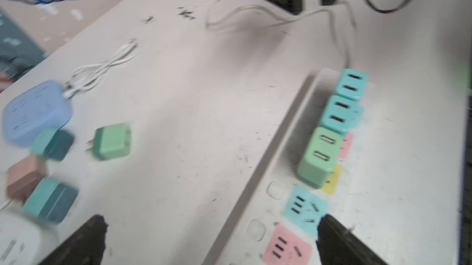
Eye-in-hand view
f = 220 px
If the robot's rightward approach in the camera view was meant to end in line with the green plug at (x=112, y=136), which error did it make, overshot or stopped short? overshot
If the camera fired its flash, would the power strip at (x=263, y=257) catch less of that light than the green plug? no
Were the photo reflected across its horizontal midline, where would the green plug end up, left or right? left
If a torch held at the camera lights two identical objects, which ends up lit more weakly, the green plug or the power strip? the green plug
